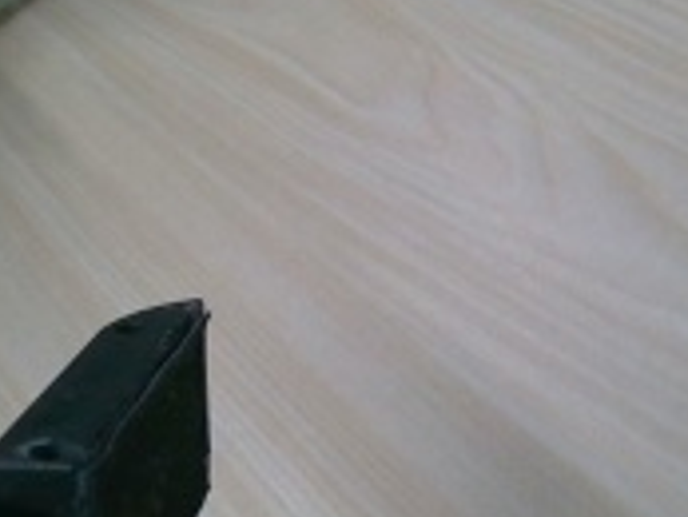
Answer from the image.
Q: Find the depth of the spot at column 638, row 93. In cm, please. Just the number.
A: 22.6
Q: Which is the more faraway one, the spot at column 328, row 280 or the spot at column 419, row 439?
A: spot at column 328, row 280
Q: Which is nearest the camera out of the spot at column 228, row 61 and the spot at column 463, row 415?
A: spot at column 463, row 415
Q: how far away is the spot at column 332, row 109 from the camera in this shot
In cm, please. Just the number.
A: 25.9
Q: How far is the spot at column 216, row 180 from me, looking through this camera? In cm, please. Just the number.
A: 25.8
